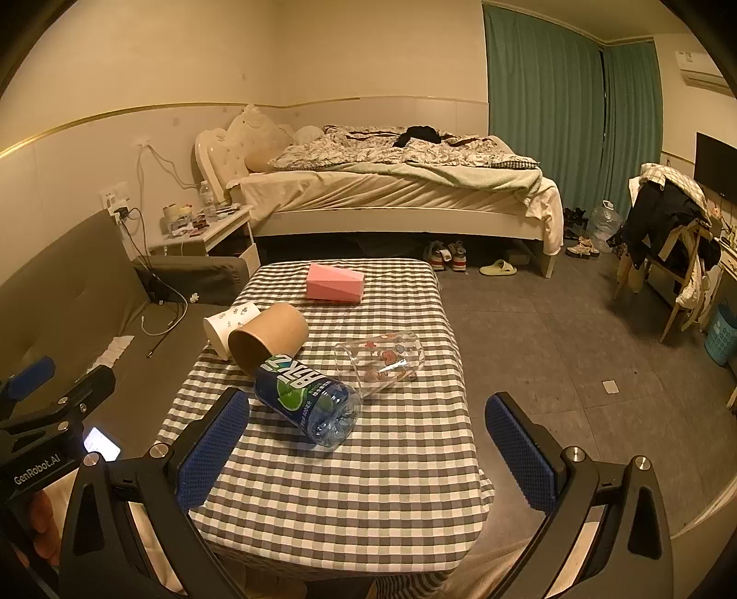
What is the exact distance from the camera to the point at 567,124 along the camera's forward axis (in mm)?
2013

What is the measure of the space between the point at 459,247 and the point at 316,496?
1600mm

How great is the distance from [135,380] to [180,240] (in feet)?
2.28

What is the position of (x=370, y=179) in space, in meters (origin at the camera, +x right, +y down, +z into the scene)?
(0.011, -0.672, 1.372)

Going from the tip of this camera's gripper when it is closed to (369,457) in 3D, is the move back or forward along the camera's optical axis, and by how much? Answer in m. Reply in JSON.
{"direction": "forward", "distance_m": 0.145}

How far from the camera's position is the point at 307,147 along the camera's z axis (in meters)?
1.57

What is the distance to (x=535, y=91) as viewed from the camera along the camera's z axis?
192.0cm

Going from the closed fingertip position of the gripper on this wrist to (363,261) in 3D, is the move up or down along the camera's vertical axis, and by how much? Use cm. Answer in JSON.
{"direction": "up", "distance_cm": 14.4}

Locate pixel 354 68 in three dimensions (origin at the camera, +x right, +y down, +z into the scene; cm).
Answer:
(-13.3, -236.5, 204.2)

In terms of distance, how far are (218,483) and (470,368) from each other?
0.96 m

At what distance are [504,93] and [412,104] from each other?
0.99 meters

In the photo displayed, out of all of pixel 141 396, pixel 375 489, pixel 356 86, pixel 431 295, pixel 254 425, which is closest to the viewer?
pixel 375 489

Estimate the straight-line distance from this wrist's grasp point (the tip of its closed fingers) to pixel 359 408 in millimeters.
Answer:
192

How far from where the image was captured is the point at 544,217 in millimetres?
1317

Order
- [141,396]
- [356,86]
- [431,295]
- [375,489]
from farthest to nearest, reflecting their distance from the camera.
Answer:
[356,86] → [141,396] → [431,295] → [375,489]

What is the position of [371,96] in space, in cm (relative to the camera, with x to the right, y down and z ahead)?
(2.9, -208.1, 221.9)

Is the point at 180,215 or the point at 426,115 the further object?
the point at 426,115

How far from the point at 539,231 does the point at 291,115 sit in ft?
8.38

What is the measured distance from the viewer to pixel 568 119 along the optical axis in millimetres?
1986

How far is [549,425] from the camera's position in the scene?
776mm

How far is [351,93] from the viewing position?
2213 millimetres

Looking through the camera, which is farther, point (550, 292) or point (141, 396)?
point (550, 292)

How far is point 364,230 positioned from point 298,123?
1.87 meters

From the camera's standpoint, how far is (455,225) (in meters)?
1.44

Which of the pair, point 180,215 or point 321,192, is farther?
point 321,192

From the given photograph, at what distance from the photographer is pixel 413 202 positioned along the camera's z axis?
55.56 inches

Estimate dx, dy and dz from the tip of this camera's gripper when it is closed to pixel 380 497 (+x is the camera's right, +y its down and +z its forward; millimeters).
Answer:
(11, 149, 106)
